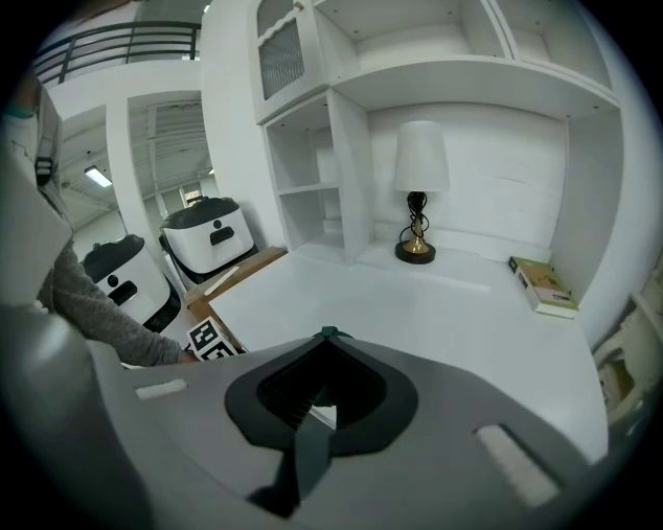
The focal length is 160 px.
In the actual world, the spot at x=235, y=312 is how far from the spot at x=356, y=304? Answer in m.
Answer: They're about 0.310 meters apart.
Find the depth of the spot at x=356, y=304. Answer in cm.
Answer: It's roughly 35.4 centimeters from the lens.
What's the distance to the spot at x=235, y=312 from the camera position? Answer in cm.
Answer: It's 37.2 centimeters away.
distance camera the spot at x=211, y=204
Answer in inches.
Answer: Around 30.9 inches.
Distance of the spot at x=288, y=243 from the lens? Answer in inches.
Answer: Close to 24.5 inches.
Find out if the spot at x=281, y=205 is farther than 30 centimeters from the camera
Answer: yes
